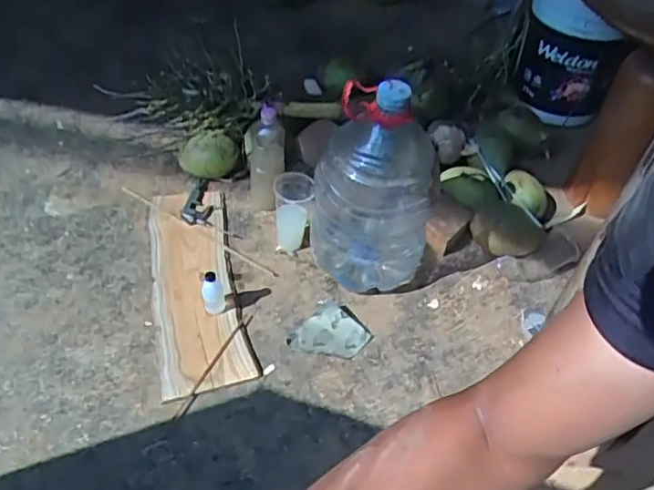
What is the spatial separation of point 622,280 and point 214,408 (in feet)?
3.079

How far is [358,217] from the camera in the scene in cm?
123.8

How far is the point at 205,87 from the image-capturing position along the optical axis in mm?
1494

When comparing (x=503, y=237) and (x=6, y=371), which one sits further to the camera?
(x=503, y=237)

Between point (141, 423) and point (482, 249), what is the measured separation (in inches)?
31.02

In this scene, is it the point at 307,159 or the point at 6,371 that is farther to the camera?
the point at 307,159

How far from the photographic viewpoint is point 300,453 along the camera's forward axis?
43.32 inches

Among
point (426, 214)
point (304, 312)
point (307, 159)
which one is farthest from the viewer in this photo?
point (307, 159)

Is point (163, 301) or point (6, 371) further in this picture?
point (163, 301)

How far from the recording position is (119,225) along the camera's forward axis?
1407 millimetres

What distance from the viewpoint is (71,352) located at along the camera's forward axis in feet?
3.927

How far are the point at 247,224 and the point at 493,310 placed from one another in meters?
0.574

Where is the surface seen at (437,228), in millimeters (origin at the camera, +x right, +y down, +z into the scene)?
(242, -37, 1352)

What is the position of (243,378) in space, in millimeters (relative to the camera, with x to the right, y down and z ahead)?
(-158, 252, 1169)

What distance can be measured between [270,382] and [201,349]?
0.154 metres

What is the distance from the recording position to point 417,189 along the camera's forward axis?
1.103 m

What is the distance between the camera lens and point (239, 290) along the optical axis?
4.291 ft

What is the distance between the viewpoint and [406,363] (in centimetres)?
120.5

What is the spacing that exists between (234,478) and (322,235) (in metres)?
0.521

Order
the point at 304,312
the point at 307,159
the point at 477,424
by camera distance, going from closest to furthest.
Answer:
the point at 477,424 → the point at 304,312 → the point at 307,159

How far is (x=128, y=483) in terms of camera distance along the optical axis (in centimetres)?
104.2

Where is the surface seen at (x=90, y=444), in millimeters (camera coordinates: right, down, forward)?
(-411, 347, 1088)

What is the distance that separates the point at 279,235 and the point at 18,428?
23.97 inches
